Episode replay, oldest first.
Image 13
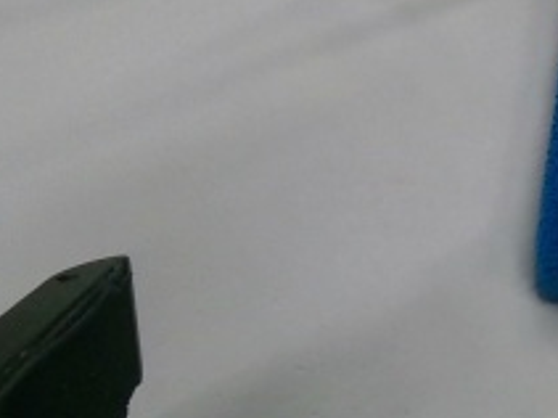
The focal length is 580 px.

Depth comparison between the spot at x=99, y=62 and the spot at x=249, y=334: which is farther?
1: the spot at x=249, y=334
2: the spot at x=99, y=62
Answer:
2
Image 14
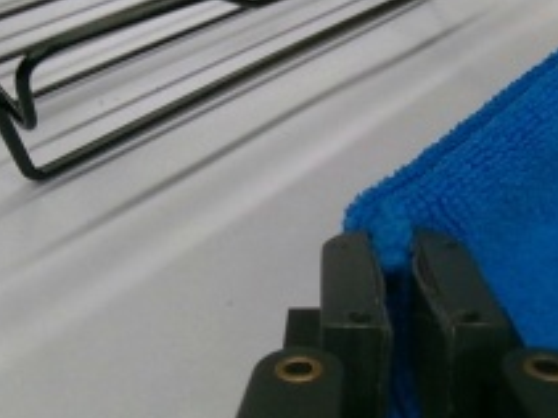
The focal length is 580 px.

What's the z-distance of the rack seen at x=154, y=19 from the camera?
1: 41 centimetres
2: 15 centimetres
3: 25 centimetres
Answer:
3
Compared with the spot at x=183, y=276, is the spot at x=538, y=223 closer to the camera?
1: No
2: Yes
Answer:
2
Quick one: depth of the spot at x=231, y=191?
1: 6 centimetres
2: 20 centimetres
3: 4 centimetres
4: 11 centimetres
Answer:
2
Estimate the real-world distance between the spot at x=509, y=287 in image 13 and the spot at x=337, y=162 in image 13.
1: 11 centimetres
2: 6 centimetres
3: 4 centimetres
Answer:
2
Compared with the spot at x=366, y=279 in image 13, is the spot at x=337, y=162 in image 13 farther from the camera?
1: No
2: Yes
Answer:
2
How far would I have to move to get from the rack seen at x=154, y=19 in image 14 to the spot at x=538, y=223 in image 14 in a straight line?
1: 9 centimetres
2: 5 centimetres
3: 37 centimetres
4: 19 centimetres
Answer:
4
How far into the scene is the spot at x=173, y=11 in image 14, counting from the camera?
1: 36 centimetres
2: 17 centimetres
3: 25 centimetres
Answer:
3
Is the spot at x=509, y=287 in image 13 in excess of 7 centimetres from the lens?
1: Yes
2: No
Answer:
1
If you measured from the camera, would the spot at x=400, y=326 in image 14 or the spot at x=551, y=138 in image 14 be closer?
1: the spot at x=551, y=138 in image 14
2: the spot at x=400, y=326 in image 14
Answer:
2
